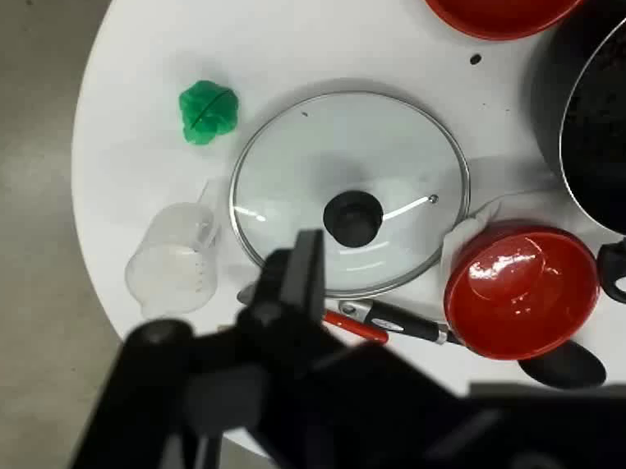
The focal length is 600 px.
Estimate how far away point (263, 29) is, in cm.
53.1
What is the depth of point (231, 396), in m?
0.111
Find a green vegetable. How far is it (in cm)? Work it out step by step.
Location: (208, 113)
Opposite edges: (205, 81), (214, 138)
Size in pixels = sqrt((214 - 205)^2 + (138 - 81)^2) = 58 px
Real size ≈ 5.3 cm
Distance = focal length * real size / size in pixels = 600 * 5.3 / 58 = 54.8 cm
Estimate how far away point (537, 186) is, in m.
0.644
